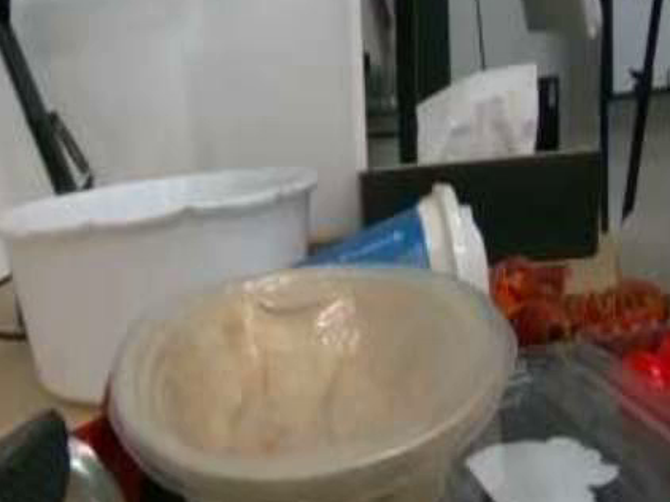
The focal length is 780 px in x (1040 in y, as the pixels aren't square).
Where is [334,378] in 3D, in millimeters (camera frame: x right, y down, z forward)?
(0, 45, 360)

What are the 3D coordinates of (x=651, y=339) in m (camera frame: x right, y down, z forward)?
(0.169, 0.036, 0.415)

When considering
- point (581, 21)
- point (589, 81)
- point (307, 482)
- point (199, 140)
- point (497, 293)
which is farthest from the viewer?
point (589, 81)

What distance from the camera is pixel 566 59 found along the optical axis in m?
2.693

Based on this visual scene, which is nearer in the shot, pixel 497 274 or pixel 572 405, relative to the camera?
pixel 572 405

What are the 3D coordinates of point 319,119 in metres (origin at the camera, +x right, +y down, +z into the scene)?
(-0.015, -0.096, 0.789)

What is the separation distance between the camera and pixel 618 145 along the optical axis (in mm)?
2717

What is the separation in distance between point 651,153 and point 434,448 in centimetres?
285.6

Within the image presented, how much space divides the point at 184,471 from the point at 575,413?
216 millimetres

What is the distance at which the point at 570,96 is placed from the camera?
2729 mm

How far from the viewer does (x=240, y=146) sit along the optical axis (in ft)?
2.616

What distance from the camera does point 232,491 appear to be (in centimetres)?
19.8

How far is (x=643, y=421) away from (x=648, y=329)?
0.085m

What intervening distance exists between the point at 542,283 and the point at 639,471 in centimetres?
21.9

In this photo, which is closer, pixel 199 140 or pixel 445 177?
pixel 445 177

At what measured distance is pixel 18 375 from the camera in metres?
0.549

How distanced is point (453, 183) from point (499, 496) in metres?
0.423

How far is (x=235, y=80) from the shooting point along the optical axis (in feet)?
2.574

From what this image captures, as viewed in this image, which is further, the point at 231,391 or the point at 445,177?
the point at 445,177

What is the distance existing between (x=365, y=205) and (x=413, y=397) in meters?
0.418

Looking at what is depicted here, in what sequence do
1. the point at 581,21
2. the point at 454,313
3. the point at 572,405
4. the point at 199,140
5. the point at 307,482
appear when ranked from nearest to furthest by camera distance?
the point at 307,482
the point at 454,313
the point at 572,405
the point at 199,140
the point at 581,21

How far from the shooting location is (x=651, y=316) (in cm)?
44.9

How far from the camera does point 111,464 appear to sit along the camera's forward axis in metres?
0.265
